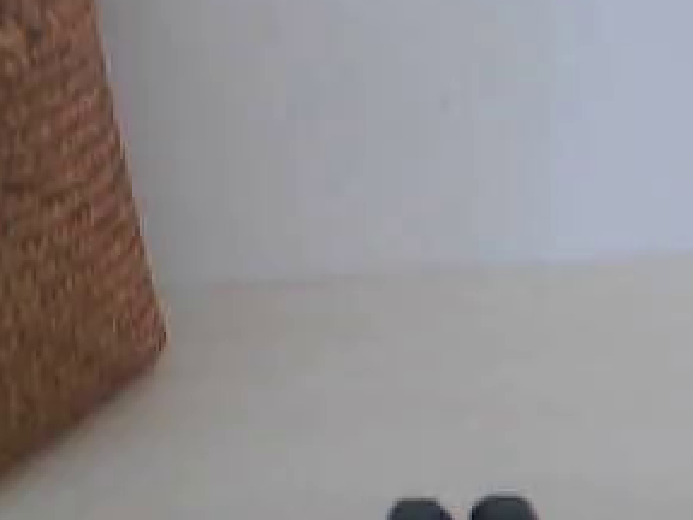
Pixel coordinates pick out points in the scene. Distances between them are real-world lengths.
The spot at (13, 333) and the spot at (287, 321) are 20.8 cm apart.
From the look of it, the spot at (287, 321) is 70.3 cm from the camera.
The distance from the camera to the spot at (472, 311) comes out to 68.0 cm.
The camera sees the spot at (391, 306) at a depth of 70.1 cm.
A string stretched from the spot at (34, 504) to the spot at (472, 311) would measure 25.8 cm.
